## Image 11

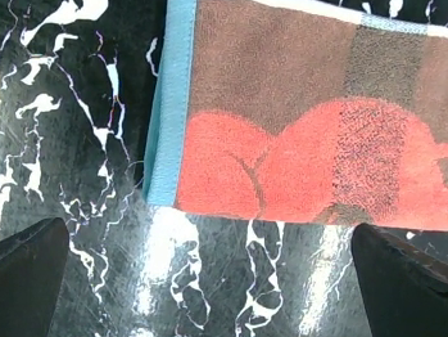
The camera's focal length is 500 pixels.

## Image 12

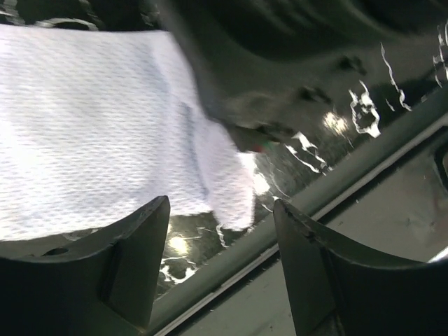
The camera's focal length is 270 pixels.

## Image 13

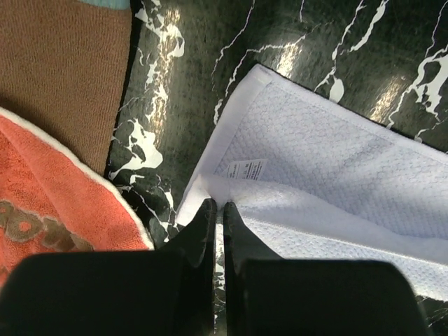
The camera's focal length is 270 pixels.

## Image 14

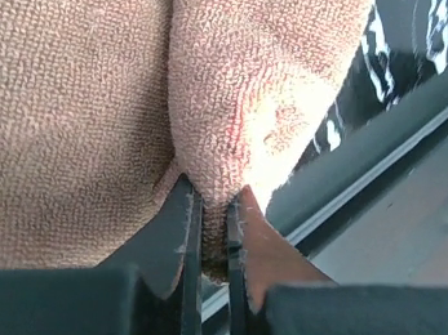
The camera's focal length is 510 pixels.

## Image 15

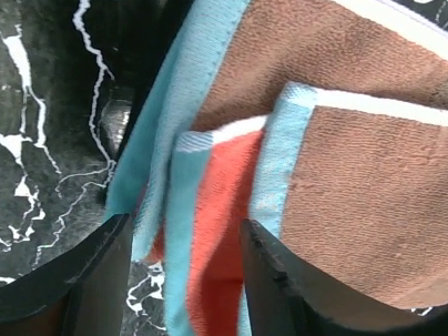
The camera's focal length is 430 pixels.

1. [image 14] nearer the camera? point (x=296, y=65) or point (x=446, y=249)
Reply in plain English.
Point (x=296, y=65) is nearer the lens.
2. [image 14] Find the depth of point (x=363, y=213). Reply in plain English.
Somewhere near 25.7 cm.
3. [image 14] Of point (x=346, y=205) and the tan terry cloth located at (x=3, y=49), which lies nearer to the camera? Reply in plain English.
Closer: the tan terry cloth located at (x=3, y=49)
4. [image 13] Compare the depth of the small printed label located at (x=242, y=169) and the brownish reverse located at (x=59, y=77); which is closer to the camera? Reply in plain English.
The closer one is the brownish reverse.
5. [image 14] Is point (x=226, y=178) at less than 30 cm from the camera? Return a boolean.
True
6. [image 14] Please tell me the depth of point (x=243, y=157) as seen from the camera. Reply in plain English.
That's 12.8 cm.
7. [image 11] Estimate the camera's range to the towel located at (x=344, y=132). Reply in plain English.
Maybe 30.3 cm.
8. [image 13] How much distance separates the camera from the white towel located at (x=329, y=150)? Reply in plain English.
18.5 cm, roughly.
